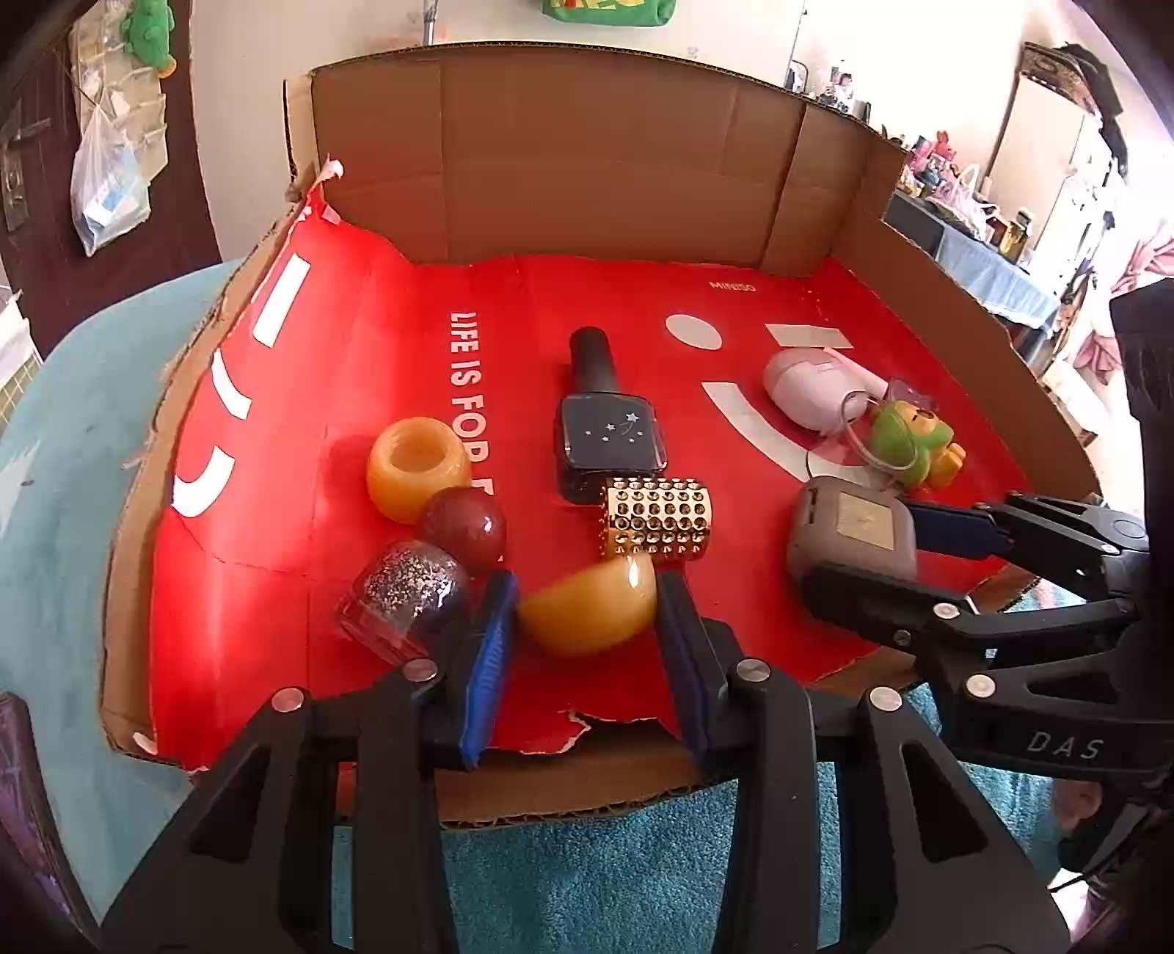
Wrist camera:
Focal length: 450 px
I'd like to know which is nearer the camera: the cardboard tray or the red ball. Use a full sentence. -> Looking at the cardboard tray and the red ball, the camera sits closer to the red ball.
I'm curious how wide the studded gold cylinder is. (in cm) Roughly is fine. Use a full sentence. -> Width-wise, the studded gold cylinder comes in at 3 cm.
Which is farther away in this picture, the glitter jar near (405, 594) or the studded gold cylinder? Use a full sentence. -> Between the glitter jar near (405, 594) and the studded gold cylinder, the greater distance from the camera belongs to the studded gold cylinder.
